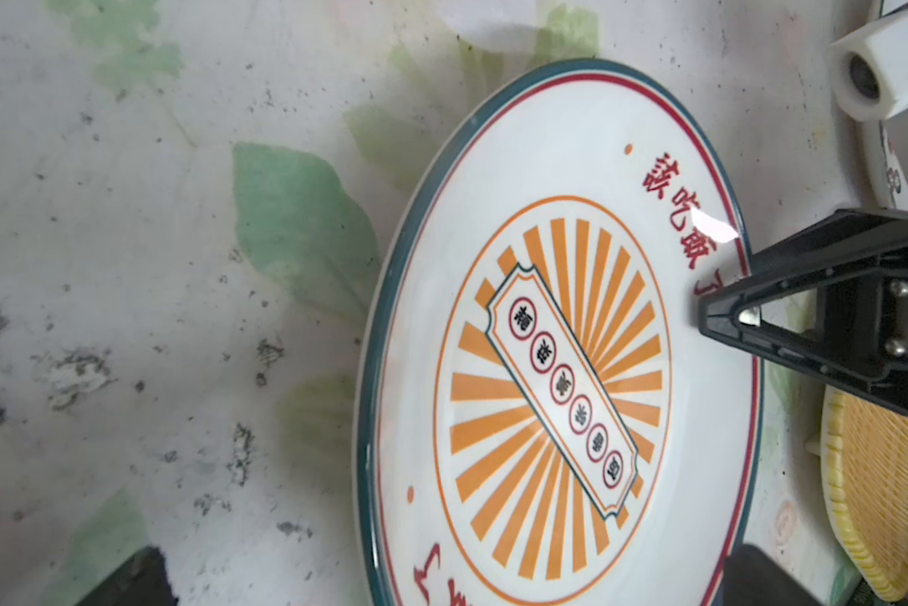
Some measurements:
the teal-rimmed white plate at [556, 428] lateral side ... right
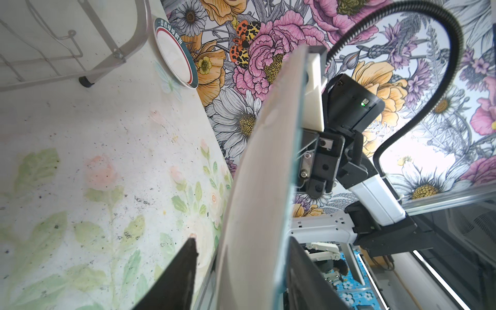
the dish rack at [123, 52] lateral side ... left
